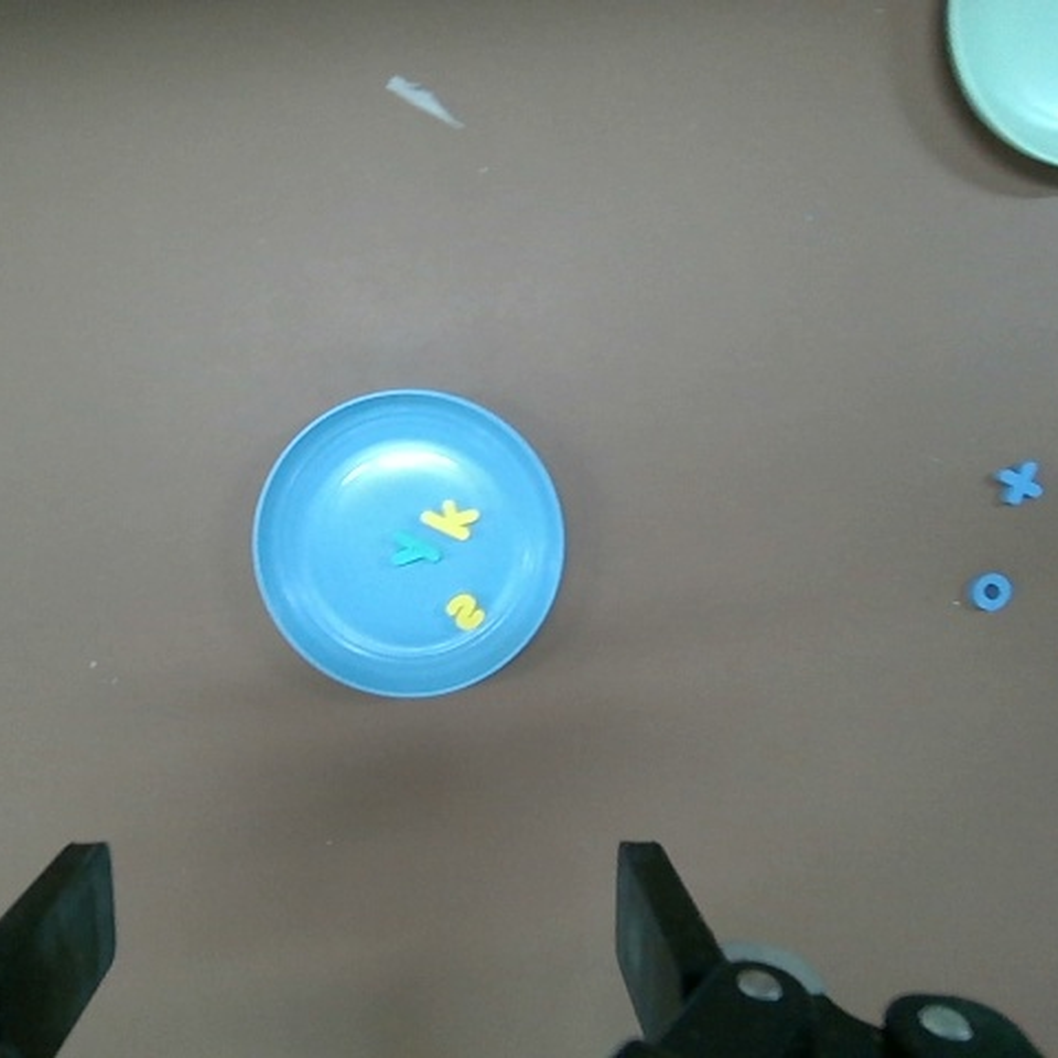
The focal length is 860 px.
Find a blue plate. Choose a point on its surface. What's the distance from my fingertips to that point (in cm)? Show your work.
Where the fingertips would meet: pixel (367, 861), depth ≈ 16.4 cm
Blue plate: pixel (351, 598), depth ≈ 56.3 cm
Forward = object depth - fingertip depth = 56.3 - 16.4 = 39.9 cm
Right of the fingertips ≈ -3.6 cm
Down from the fingertips ≈ -2.3 cm
Total distance = sqrt(forward^2 + right^2 + down^2) = sqrt(39.9^2 + (-3.6)^2 + (-2.3)^2) = 40.1 cm
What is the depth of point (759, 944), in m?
0.593
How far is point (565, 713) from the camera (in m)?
0.579
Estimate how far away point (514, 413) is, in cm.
56.2
